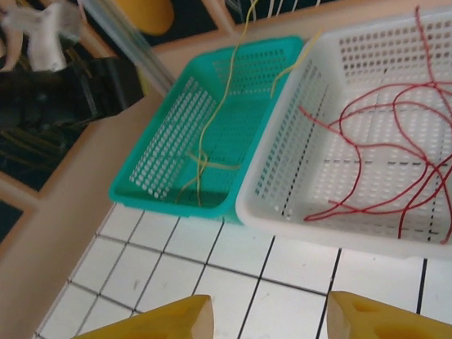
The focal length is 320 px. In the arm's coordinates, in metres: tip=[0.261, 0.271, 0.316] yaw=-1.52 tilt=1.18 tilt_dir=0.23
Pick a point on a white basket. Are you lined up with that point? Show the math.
White basket: at (368, 238)
Where the gripper would land, going straight down: below the image
Error right in the image ≈ 0.016 m
Error up in the image ≈ 0.122 m
Image right, in the arm's axes = (cos(yaw), sin(yaw)) = (cos(-1.52), sin(-1.52)) = (0.051, -0.999)
Image up, in the arm's axes = (-sin(yaw), cos(yaw)) = (0.999, 0.051)
Move = error right × image right + error up × image up = 0.016 × (0.051, -0.999) + 0.122 × (0.999, 0.051) = (0.123, -0.010) m
New position = tip + move = (0.261, 0.271) + (0.123, -0.010) = (0.384, 0.261) m
Distance to move = √(0.123² + (-0.010)²) = 0.123 m
Lined up (within 0.02 m)? 0.123 ≥ 0.02, so no
